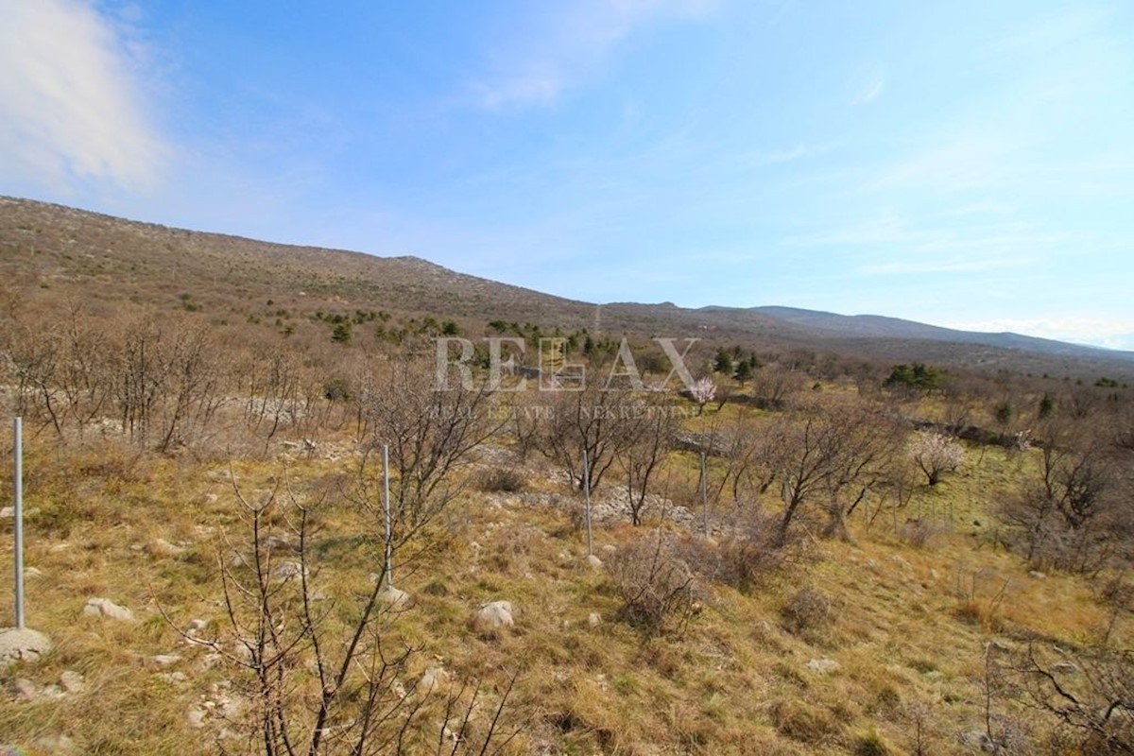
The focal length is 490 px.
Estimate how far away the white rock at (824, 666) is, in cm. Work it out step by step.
Opposite edges: (806, 663), (839, 668)
Physical span: about 37.0 cm
Span in the image = sqrt((839 - 806)^2 + (668 - 663)^2) = 33 px
Distance from the camera = focal length * physical span / span in the image = 490 * 37.0 / 33 = 549.4 cm
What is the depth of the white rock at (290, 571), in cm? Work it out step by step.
Opposite edges: (273, 574), (303, 568)
Physical span: about 31.3 cm
Span in the image = sqrt((303 - 273)^2 + (574 - 568)^2) = 31 px
Distance from the camera = focal length * physical span / span in the image = 490 * 31.3 / 31 = 494.7 cm
